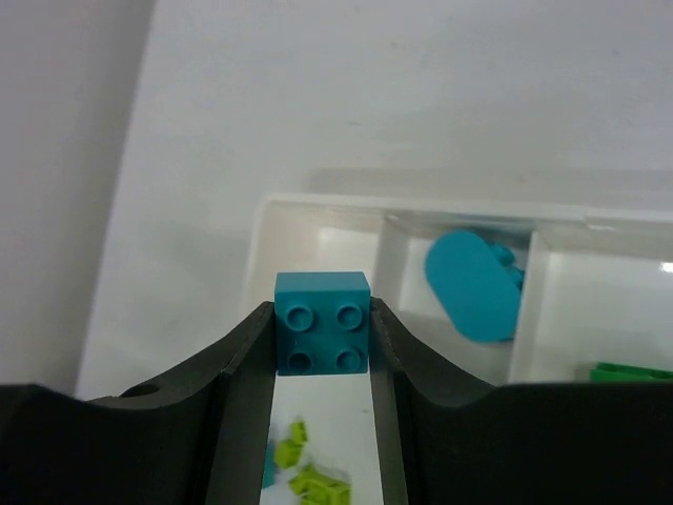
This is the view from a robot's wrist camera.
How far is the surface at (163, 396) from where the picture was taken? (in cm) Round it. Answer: 7 cm.
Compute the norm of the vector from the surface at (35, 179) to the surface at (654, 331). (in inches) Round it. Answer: 27 in.
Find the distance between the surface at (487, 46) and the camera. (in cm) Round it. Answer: 26 cm.
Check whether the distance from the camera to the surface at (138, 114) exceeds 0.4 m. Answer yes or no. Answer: Yes.
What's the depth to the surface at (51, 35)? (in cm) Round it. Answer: 55 cm.
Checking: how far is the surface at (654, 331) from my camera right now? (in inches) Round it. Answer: 8 in.
